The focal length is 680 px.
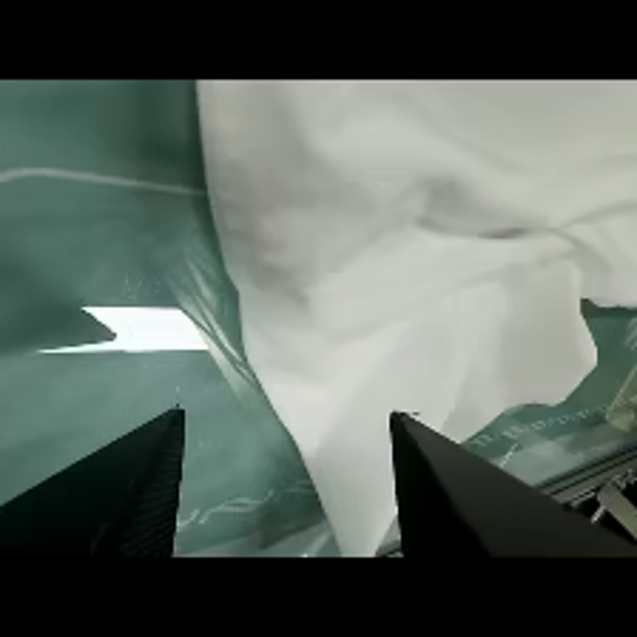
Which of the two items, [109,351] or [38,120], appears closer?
[38,120]

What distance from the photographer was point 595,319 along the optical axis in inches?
15.31

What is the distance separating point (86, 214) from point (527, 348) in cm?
23.8

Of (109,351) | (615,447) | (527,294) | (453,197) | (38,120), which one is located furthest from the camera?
(615,447)

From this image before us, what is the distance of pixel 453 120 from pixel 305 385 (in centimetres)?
10.0

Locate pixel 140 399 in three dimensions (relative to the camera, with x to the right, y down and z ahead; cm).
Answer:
(-4.4, 2.0, 19.4)

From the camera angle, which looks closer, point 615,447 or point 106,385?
point 106,385

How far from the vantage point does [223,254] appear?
0.18 meters

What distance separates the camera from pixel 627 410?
0.55 metres

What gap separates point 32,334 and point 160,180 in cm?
4.7

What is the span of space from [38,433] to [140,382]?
0.03 metres

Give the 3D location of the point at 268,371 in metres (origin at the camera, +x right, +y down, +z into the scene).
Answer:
(-0.009, 0.014, 0.224)

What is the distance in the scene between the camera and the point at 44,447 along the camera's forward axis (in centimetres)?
18.2

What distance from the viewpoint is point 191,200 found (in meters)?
0.17

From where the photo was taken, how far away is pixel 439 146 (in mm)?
213

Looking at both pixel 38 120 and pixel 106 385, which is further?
pixel 106 385

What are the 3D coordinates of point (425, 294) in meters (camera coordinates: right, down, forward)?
(0.048, -0.013, 0.255)

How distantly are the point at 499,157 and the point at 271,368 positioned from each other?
0.354 ft

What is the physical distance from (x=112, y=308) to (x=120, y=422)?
0.04 m

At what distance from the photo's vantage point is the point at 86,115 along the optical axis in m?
0.14

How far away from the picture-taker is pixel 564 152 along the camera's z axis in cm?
26.5

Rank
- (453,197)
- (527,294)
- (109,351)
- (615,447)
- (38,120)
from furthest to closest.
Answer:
(615,447)
(527,294)
(453,197)
(109,351)
(38,120)

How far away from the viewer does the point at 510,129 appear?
0.767 ft
